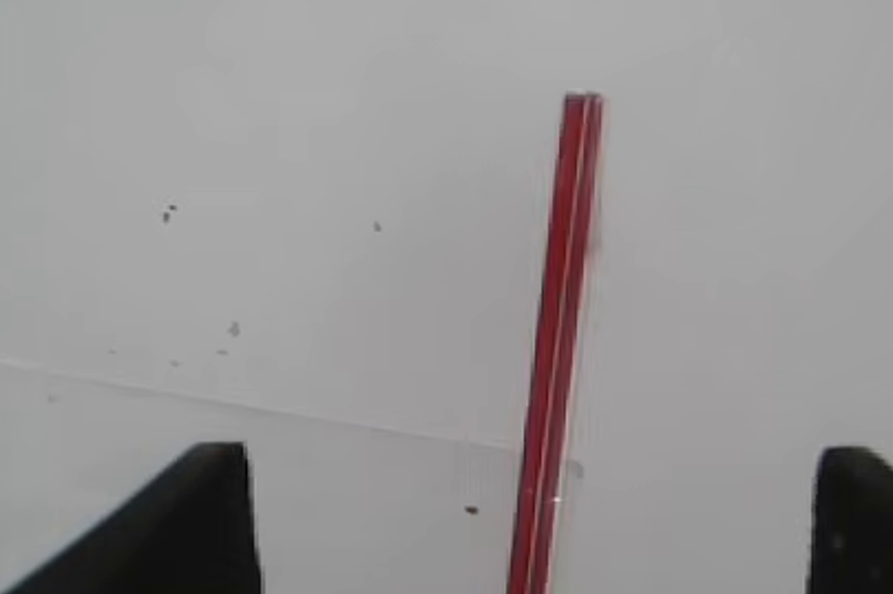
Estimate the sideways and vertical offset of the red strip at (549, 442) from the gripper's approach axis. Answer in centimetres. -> right 0.5 centimetres / down 8.5 centimetres
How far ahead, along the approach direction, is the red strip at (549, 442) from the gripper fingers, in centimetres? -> 15.0 centimetres
